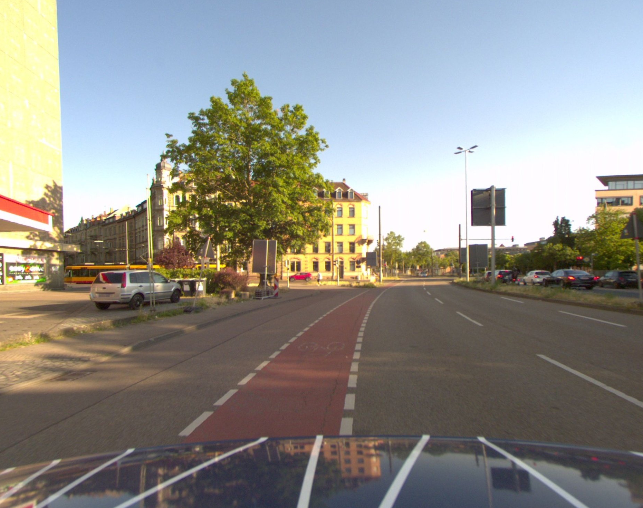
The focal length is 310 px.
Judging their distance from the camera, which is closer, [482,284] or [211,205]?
[482,284]

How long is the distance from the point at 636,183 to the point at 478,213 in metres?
77.4

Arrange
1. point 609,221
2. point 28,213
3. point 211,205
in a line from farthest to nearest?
point 609,221
point 211,205
point 28,213

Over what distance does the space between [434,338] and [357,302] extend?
974cm

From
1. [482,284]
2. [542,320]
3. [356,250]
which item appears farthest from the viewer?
[356,250]

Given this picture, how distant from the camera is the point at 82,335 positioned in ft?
25.9

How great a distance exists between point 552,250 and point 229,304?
79040mm

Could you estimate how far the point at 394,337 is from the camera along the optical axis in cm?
769

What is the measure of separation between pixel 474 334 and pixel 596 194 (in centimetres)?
8537

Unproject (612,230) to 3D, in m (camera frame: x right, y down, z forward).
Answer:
(35.82, -2.73, 39.30)

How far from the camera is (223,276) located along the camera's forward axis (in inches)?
715

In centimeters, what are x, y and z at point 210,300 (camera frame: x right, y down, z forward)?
(-528, 221, 1471)

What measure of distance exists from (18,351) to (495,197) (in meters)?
25.4

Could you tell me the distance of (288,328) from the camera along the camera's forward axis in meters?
9.57

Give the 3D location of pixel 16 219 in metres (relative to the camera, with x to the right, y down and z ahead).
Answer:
(-12.80, -1.42, 13.24)

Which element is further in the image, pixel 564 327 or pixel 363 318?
pixel 363 318

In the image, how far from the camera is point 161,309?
12956 millimetres

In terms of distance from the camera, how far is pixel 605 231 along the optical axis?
129 feet

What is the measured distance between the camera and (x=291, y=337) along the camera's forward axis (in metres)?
8.23

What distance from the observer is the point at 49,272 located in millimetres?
27473

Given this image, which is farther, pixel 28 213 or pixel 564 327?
pixel 28 213

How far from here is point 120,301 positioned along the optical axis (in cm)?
1127

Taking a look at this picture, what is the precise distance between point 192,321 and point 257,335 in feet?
11.1
